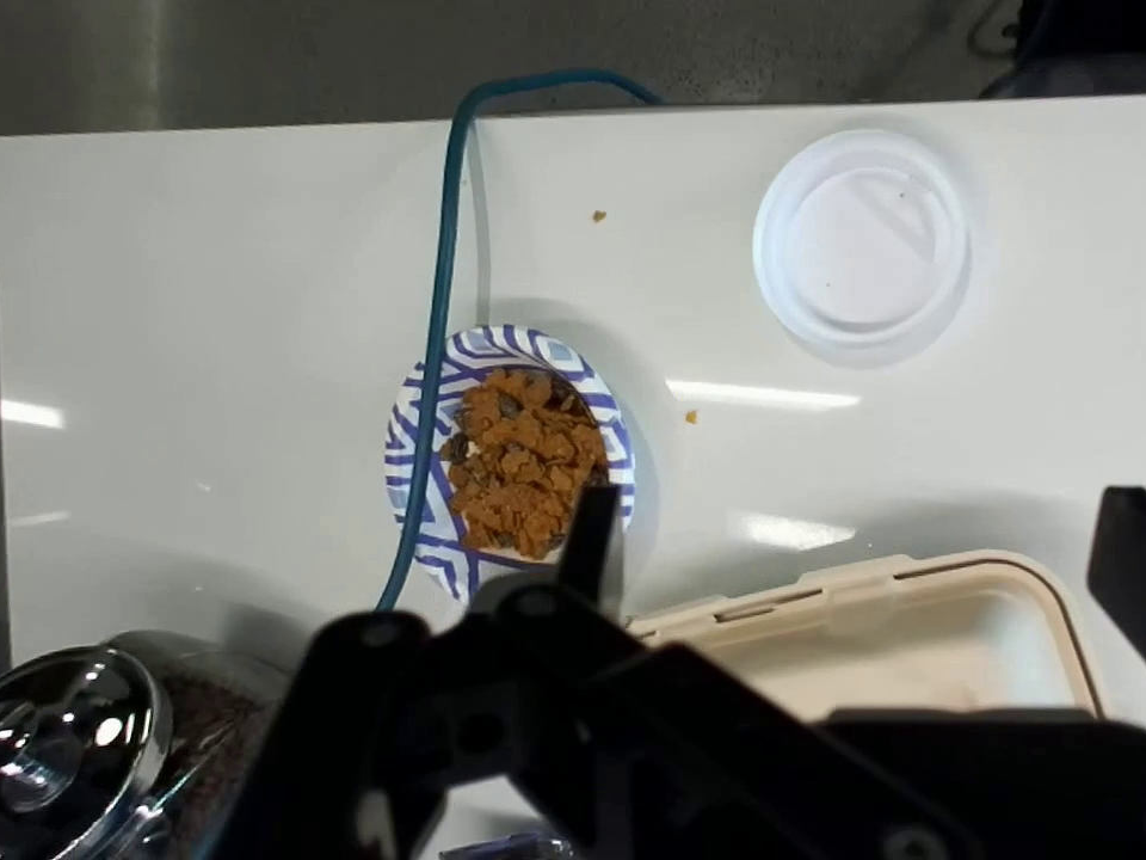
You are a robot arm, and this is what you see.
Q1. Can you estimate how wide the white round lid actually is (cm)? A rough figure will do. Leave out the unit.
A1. 9

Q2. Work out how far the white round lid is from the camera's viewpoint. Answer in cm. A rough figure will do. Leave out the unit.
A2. 39

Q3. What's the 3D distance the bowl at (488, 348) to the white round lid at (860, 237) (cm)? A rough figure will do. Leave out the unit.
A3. 19

